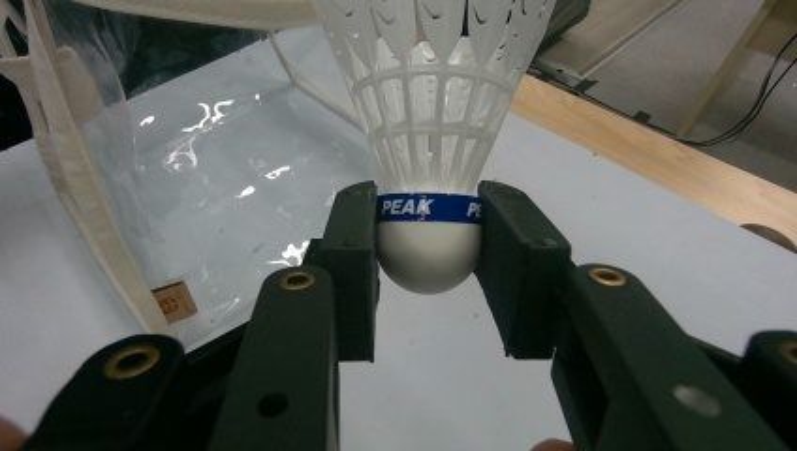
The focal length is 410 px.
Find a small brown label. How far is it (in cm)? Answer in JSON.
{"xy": [173, 295], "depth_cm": 23.5}
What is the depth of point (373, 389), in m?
0.249
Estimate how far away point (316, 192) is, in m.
0.349
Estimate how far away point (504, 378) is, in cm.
25.2
